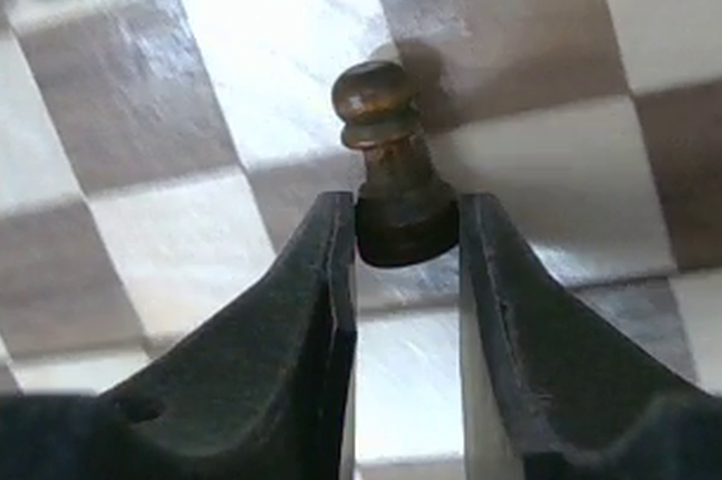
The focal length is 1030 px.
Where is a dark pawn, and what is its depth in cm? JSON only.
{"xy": [389, 147], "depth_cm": 14.4}
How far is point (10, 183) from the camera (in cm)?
17.4
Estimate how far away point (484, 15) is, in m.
0.142
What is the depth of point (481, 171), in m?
0.151
